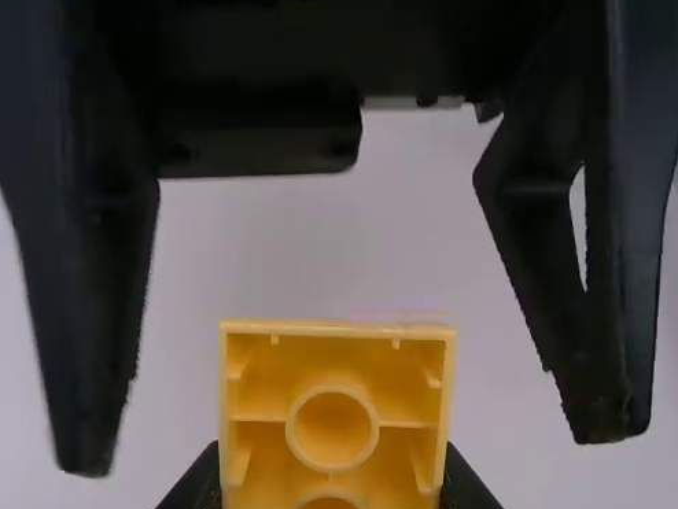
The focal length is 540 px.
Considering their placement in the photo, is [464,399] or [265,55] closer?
[265,55]

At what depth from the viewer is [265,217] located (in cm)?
35.8

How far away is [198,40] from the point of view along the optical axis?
108 millimetres

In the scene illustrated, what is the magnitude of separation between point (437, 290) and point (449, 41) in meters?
0.242

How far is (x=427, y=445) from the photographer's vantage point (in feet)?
0.271

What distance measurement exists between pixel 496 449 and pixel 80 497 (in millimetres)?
222

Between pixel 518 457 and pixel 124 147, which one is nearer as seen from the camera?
pixel 124 147

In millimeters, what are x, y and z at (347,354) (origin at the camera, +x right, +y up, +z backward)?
(1, -16, -84)

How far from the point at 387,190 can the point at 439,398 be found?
30.6 cm

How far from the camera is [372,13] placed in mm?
104

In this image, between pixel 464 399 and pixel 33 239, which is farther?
pixel 464 399

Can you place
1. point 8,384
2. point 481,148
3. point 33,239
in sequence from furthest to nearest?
point 481,148, point 8,384, point 33,239

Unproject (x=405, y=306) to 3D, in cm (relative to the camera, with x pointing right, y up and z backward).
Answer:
(4.1, -3.3, -33.4)

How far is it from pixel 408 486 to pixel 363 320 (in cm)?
24.2

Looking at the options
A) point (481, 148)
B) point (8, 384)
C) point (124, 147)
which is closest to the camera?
point (124, 147)

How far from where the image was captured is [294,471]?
8.6 centimetres

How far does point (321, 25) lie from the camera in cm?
10.7

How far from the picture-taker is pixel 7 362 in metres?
0.291

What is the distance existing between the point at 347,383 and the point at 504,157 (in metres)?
0.071

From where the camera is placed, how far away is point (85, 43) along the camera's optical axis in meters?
0.082

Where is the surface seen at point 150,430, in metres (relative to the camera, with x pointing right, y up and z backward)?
(-0.102, -0.095, -0.281)

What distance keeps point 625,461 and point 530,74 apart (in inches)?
10.52

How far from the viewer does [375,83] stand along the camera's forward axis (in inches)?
4.93
